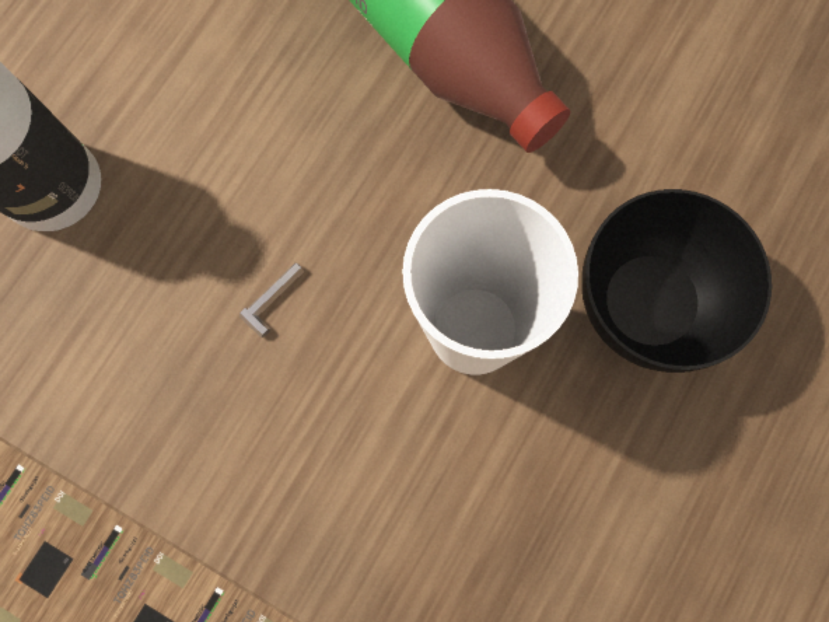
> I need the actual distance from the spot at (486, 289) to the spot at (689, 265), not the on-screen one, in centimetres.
10.9 cm
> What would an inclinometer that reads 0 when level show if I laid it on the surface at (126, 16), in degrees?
0°
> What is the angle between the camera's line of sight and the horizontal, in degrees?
76°
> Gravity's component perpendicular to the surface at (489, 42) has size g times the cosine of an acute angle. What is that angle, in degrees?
26°
